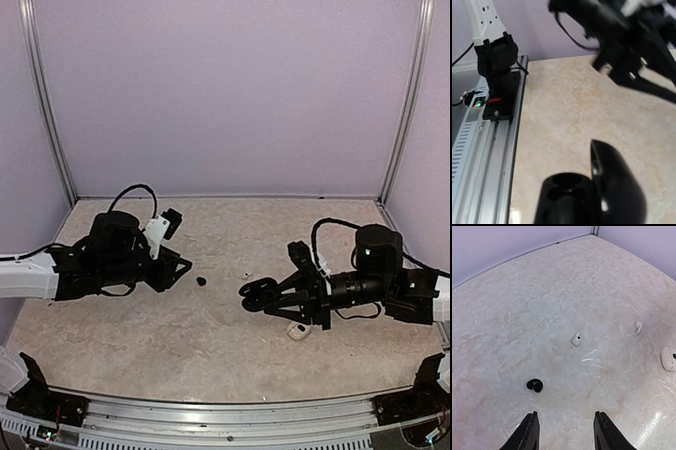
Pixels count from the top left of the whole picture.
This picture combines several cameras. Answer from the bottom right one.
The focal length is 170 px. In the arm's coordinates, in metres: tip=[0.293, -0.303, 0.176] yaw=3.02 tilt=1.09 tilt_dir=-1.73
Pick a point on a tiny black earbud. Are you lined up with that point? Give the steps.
Tiny black earbud: at (535, 385)
Spot straight below the gripper: (559, 433)
Offset right in the image ≈ -0.038 m
Offset up in the image ≈ 0.077 m
Image right, in the arm's axes = (cos(yaw), sin(yaw)) = (cos(3.02), sin(3.02)) = (-0.993, 0.121)
Image up, in the arm's axes = (-sin(yaw), cos(yaw)) = (-0.121, -0.993)
Move = offset right × image right + offset up × image up = -0.038 × (-0.993, 0.121) + 0.077 × (-0.121, -0.993) = (0.028, -0.081) m
New position = tip + move = (0.293, -0.303) + (0.028, -0.081) = (0.321, -0.384) m
Distance to move = √(0.028² + (-0.081)²) = 0.086 m
Lined up (within 0.02 m)? 0.086 ≥ 0.02, so no
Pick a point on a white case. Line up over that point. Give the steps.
White case: at (670, 358)
Spot straight below the gripper: (559, 433)
Offset right in the image ≈ 0.224 m
Offset up in the image ≈ 0.117 m
Image right, in the arm's axes = (cos(yaw), sin(yaw)) = (cos(3.02), sin(3.02)) = (-0.993, 0.121)
Image up, in the arm's axes = (-sin(yaw), cos(yaw)) = (-0.121, -0.993)
Move = offset right × image right + offset up × image up = 0.224 × (-0.993, 0.121) + 0.117 × (-0.121, -0.993) = (-0.237, -0.089) m
New position = tip + move = (0.293, -0.303) + (-0.237, -0.089) = (0.056, -0.392) m
Distance to move = √((-0.237)² + (-0.089)²) = 0.253 m
Already lined up (within 0.02 m)? 0.253 ≥ 0.02, so no
